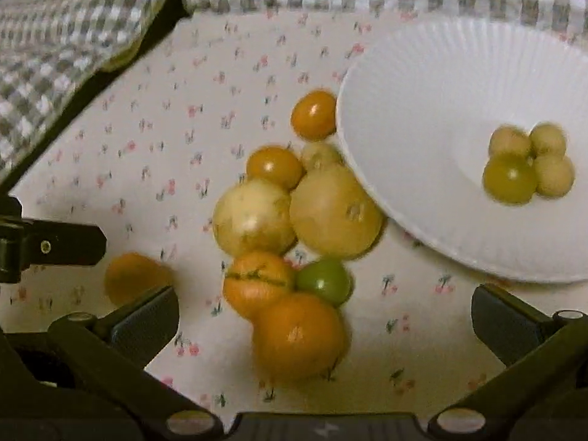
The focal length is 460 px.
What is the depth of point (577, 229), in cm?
22.4
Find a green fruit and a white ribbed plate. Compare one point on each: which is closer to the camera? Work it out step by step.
Green fruit: pixel (326, 281), depth ≈ 22.9 cm
White ribbed plate: pixel (452, 84), depth ≈ 30.5 cm
Comparison: 22.9 < 30.5
Answer: green fruit
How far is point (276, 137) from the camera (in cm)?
33.9
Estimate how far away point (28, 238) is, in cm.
14.3
